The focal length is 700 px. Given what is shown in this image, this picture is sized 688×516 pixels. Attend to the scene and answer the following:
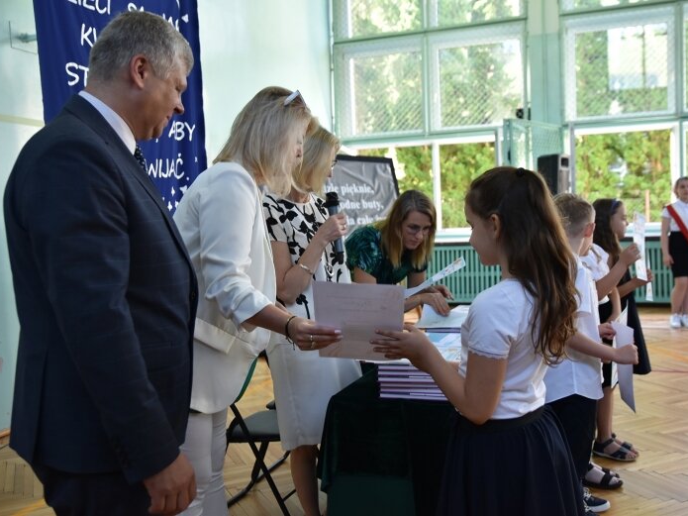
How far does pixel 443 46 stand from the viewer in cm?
972

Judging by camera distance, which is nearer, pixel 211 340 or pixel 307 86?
pixel 211 340

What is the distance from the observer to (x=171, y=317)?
1.23m

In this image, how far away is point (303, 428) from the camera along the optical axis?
2.29 metres

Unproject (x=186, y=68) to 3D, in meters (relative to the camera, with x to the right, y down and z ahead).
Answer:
(-0.30, -0.37, 1.36)

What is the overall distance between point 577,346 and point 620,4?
801 centimetres

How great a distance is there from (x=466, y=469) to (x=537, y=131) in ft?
24.4

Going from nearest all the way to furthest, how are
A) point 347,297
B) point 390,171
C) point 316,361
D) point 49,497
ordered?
1. point 49,497
2. point 347,297
3. point 316,361
4. point 390,171

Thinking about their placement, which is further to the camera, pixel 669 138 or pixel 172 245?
pixel 669 138

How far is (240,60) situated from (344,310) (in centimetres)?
638

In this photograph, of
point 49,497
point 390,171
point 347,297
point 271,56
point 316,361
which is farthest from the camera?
point 271,56

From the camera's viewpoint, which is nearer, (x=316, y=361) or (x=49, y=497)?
(x=49, y=497)

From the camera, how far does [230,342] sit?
1724 millimetres

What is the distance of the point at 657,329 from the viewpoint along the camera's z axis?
7.33 metres

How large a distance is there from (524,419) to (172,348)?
847mm

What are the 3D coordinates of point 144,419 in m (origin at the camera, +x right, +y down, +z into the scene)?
(-0.31, 0.25, 1.08)

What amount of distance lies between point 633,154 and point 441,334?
7.66 m

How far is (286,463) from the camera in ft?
11.8

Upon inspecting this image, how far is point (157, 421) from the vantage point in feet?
3.63

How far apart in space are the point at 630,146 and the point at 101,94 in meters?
8.97

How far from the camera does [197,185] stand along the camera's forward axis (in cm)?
172

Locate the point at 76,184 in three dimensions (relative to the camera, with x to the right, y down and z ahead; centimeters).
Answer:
(-41, -11, 107)

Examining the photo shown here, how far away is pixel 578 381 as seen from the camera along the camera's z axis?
2442 millimetres
